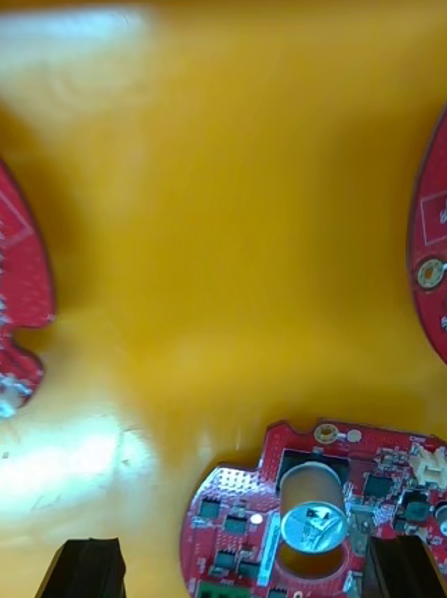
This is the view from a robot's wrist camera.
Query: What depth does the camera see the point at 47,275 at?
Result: The depth is 4.1 inches.
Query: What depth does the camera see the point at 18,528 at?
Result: The depth is 5.9 inches.
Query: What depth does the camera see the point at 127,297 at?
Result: The depth is 4.8 inches.
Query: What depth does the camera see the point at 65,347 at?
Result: The depth is 5.0 inches.
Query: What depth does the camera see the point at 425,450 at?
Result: The depth is 5.3 inches.
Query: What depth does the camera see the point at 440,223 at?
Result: The depth is 4.1 inches.
